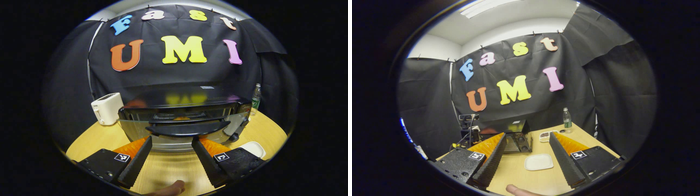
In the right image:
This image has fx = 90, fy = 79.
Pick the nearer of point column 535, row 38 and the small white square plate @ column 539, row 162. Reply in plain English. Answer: Looks like the small white square plate @ column 539, row 162.
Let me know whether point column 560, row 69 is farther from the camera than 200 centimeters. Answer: nope
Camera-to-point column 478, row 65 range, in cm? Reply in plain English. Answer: Roughly 94.1 centimeters from the viewpoint.
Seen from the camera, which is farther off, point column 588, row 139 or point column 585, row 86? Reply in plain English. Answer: Point column 585, row 86 sits farther back.
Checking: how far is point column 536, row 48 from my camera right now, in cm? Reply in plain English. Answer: It's 91.4 centimeters away.
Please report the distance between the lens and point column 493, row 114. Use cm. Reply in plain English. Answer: Around 93.6 centimeters.
